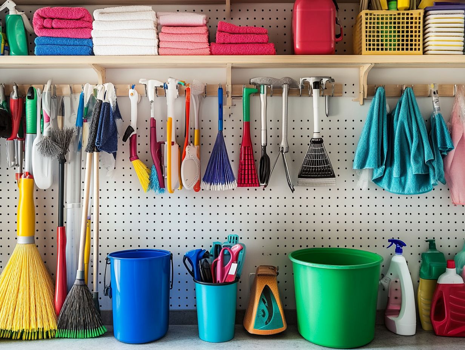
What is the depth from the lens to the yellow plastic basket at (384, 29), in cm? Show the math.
Opposite edges: (353, 32), (423, 32)
Real span parallel to the image plane ≈ 29.2 cm
Span in pixels = 423 - 353 = 70 px
Focal length ≈ 370 px
Depth = focal length * real span / span in pixels = 370 * 29.2 / 70 = 154.3 cm
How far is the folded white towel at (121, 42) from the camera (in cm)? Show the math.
Opposite edges: (92, 41), (158, 42)
Real span parallel to the image plane ≈ 27.3 cm
Span in pixels = sqrt((158 - 92)^2 + (42 - 41)^2) = 66 px
Depth = focal length * real span / span in pixels = 370 * 27.3 / 66 = 153.0 cm
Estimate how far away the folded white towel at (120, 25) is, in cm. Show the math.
Opposite edges: (92, 25), (156, 24)
Real span parallel to the image plane ≈ 26.6 cm
Span in pixels = sqrt((156 - 92)^2 + (25 - 24)^2) = 64 px
Depth = focal length * real span / span in pixels = 370 * 26.6 / 64 = 153.8 cm
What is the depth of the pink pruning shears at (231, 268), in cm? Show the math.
Opposite edges: (236, 243), (226, 282)
Real span parallel to the image plane ≈ 15.9 cm
Span in pixels = sqrt((236 - 226)^2 + (282 - 243)^2) = 40 px
Depth = focal length * real span / span in pixels = 370 * 15.9 / 40 = 147.1 cm
